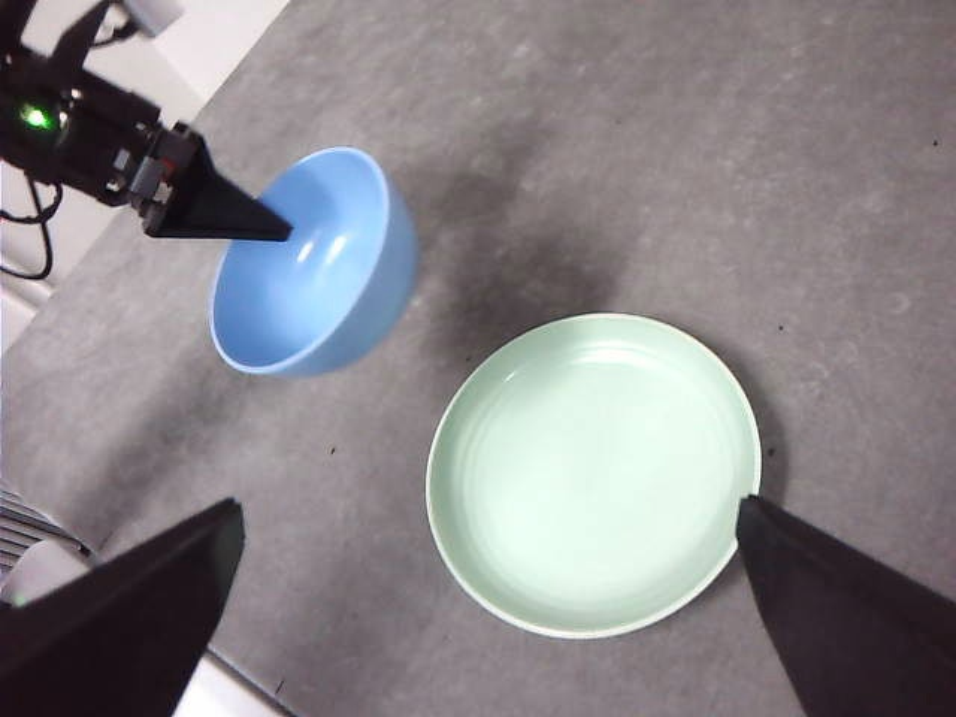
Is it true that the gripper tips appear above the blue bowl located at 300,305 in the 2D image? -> No
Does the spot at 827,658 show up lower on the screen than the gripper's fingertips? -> Yes
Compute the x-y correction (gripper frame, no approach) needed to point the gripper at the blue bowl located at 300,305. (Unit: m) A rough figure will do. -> Left by 0.12 metres, then down by 0.06 metres
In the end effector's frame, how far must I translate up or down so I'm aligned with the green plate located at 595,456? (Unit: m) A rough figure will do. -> Down by 0.14 metres
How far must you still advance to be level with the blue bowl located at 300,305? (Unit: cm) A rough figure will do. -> About 32 centimetres
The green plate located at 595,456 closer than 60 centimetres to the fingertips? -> Yes
